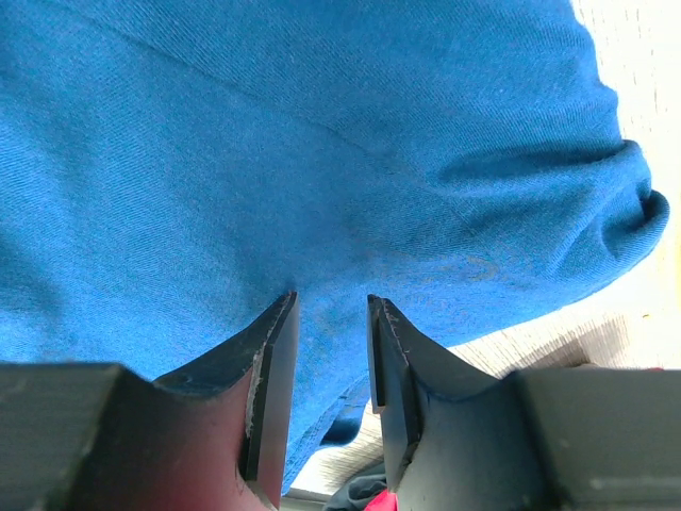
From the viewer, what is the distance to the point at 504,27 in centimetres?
9.7

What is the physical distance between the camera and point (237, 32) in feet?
0.297

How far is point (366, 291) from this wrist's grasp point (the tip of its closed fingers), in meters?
0.017

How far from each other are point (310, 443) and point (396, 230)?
0.414ft

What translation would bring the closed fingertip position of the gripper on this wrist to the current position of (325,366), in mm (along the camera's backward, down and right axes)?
(-36, 31, -5)

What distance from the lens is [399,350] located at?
0.092 m

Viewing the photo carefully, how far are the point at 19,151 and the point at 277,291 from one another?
84 mm

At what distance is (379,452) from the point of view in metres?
0.304

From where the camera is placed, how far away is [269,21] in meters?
0.090

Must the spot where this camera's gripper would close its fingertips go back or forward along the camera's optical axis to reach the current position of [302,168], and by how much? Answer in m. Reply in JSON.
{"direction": "back", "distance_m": 0.027}

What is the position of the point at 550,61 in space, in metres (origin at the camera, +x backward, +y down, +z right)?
(-0.107, -0.050, 0.054)

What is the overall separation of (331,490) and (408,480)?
0.282m

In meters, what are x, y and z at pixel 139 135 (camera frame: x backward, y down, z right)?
(-0.102, -0.030, -0.050)

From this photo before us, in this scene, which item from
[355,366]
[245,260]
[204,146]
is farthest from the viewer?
[355,366]

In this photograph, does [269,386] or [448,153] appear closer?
[269,386]

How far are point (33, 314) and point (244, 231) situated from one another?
0.068 m

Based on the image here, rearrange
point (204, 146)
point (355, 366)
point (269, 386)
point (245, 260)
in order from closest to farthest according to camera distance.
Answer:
point (269, 386), point (204, 146), point (245, 260), point (355, 366)

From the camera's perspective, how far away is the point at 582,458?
1.19 inches

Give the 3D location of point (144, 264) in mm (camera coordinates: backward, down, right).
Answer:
(-127, 3, -61)

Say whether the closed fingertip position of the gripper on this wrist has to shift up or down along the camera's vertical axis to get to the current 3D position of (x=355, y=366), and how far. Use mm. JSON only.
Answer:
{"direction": "down", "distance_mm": 35}

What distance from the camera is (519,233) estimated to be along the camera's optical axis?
12.8 cm

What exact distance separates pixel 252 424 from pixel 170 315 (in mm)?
83

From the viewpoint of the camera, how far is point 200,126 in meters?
0.106

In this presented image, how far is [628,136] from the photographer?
0.549 ft

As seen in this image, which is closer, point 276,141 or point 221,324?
point 276,141

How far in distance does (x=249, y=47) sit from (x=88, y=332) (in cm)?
10.7

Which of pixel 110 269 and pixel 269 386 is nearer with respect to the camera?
pixel 269 386
